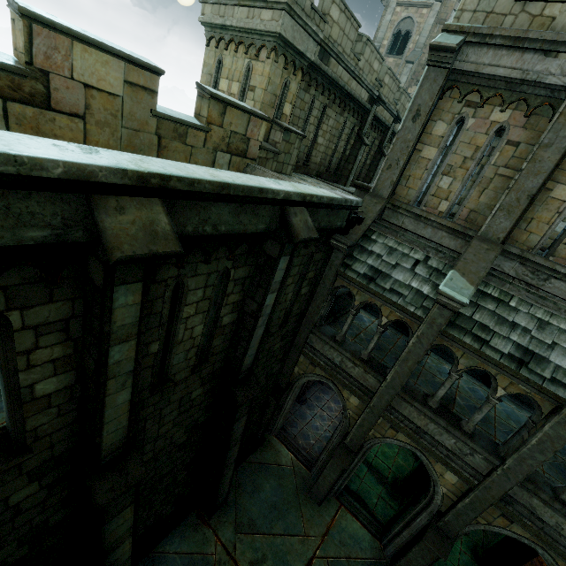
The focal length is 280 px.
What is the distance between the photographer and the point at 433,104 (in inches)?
296

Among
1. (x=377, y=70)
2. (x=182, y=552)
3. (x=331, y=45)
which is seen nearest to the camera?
(x=182, y=552)

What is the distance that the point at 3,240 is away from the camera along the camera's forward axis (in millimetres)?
2449

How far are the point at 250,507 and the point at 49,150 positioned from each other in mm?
11578

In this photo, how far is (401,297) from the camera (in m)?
7.88

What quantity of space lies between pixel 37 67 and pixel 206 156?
3.74m

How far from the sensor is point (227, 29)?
9.92m

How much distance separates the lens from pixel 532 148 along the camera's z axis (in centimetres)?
675

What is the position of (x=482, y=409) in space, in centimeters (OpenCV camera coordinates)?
(522, 330, 741)

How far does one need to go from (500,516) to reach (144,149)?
42.3 ft

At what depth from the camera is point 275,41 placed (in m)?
8.97

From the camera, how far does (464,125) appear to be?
24.3ft

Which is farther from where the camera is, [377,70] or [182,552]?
[377,70]

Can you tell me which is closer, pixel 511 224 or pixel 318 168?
pixel 511 224

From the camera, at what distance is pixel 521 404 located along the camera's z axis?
11375 millimetres

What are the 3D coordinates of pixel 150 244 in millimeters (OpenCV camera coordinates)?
(-1394, -406, 2984)

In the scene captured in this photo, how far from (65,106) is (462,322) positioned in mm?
9763

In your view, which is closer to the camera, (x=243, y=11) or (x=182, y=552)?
(x=182, y=552)

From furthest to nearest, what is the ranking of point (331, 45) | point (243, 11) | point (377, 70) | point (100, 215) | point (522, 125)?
point (377, 70), point (331, 45), point (243, 11), point (522, 125), point (100, 215)

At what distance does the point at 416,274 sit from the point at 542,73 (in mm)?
5110

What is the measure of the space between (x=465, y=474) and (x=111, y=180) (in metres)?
10.2

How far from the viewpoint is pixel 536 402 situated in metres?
6.70

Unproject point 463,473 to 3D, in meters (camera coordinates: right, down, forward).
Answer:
(4.86, 5.12, 7.60)
